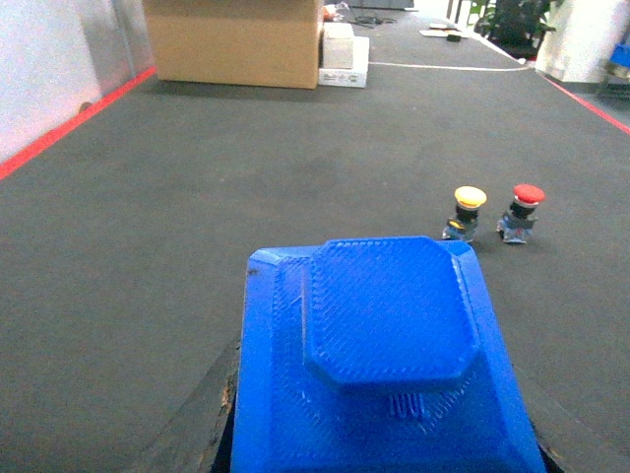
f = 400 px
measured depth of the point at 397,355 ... 2.4 inches
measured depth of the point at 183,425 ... 2.5 inches
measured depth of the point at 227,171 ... 28.6 inches
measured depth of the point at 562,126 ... 38.8 inches
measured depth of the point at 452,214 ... 24.6 inches
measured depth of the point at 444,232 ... 22.0 inches
